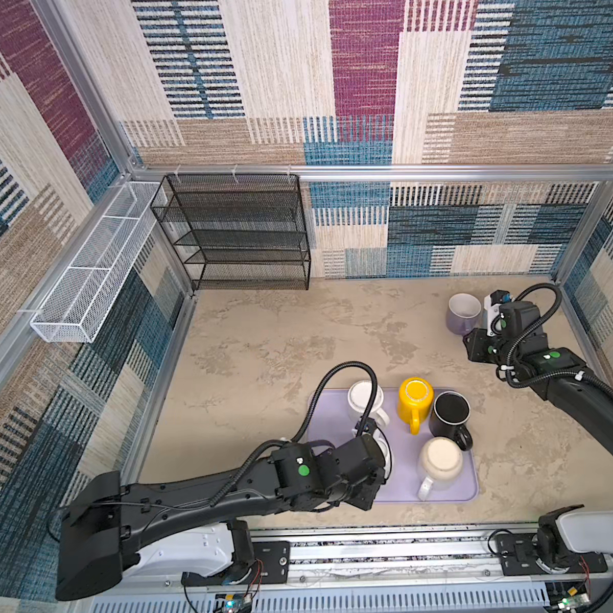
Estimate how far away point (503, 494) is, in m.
0.829
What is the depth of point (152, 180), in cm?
94.2
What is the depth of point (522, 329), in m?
0.644
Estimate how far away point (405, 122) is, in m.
0.889
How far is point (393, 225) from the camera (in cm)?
112.5
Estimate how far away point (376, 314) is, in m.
1.151
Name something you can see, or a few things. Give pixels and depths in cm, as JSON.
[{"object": "lavender ceramic mug", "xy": [464, 310], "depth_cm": 110.6}, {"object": "cream upside-down mug", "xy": [441, 458], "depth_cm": 78.8}, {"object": "black mesh wire shelf", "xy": [229, 231], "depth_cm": 112.6}, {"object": "black ceramic mug", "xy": [451, 409], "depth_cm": 84.8}]
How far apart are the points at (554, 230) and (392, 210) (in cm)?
49.0
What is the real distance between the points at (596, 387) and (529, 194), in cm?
67.9
